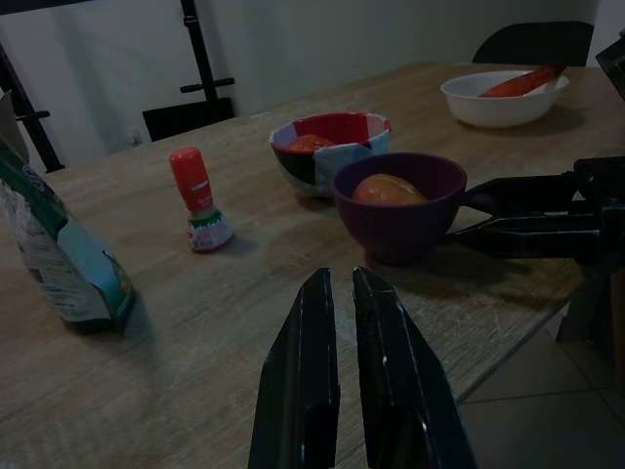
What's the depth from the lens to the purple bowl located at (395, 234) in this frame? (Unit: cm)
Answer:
roughly 27.6 cm
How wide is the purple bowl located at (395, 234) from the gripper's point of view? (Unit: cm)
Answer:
roughly 8.3 cm
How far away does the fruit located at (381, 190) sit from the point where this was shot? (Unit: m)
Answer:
roughly 0.297 m
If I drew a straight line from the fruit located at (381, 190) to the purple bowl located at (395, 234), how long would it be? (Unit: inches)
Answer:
roughly 1.6 in
